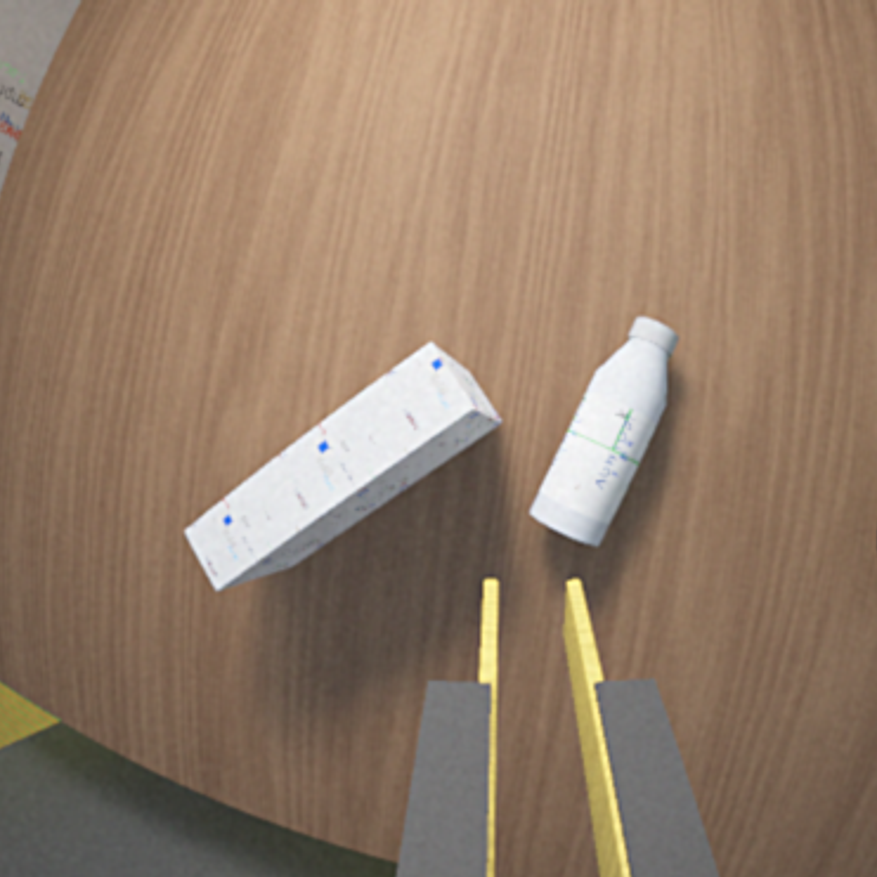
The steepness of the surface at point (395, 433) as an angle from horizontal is 0 deg.
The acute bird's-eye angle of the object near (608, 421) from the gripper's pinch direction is 65 deg.
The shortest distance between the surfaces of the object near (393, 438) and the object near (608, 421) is 44mm.
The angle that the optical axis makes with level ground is 76 deg.
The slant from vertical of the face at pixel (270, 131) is 90 deg.
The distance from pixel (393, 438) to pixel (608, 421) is 125mm.
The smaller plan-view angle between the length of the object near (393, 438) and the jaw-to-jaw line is 34 deg.
